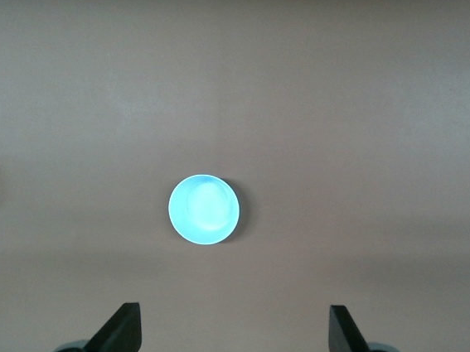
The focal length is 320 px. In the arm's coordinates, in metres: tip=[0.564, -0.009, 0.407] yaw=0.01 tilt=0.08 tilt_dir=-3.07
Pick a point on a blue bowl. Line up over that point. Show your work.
Blue bowl: pixel (204, 210)
Going straight down, the gripper lands at: (270, 201)
Gap right in the picture ~ -0.117 m
Gap up in the picture ~ -0.016 m
Picture right, in the arm's axes = (cos(yaw), sin(yaw)) = (cos(0.01), sin(0.01)) = (1.000, 0.010)
Picture up, in the arm's axes = (-sin(yaw), cos(yaw)) = (-0.010, 1.000)
Move = gap right * picture right + gap up * picture up = -0.117 * (1.000, 0.010) + (-0.016) * (-0.010, 1.000) = (-0.117, -0.017) m
Target = tip + move = (0.564, -0.009) + (-0.117, -0.017) = (0.447, -0.026) m
Distance to move = sqrt((-0.117)**2 + (-0.017)**2) = 0.118 m
Already lined up (within 0.02 m)? 0.118 >= 0.02, so no
